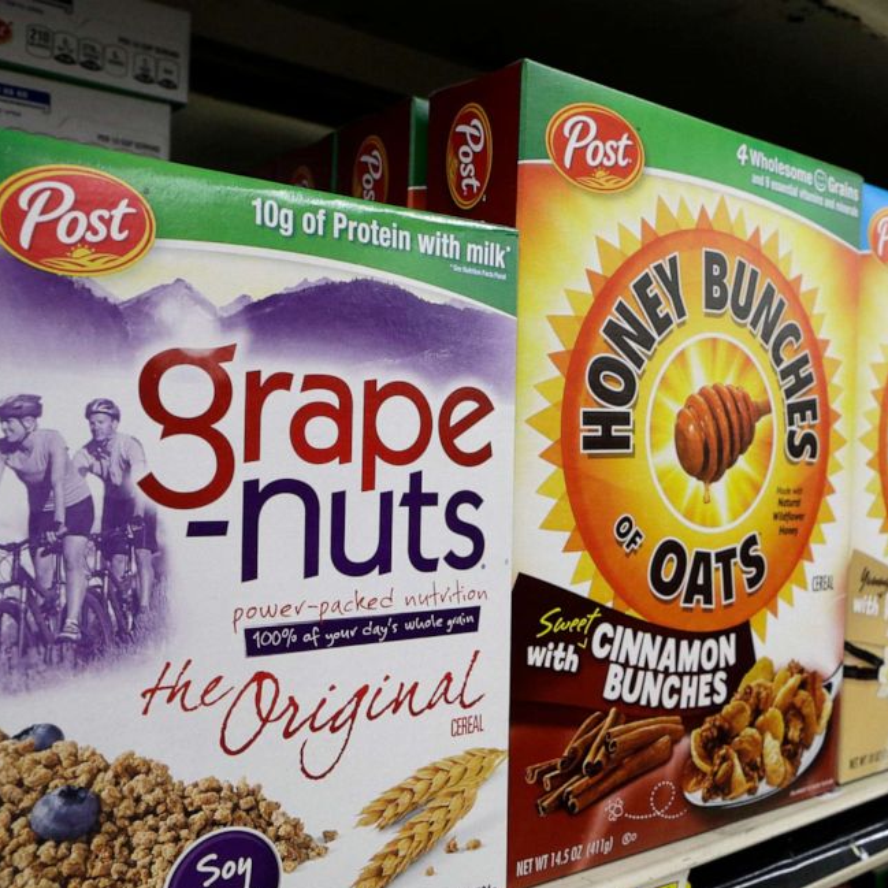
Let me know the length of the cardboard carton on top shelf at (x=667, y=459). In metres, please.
0.290 m
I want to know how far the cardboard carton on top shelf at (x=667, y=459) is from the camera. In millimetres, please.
564 mm
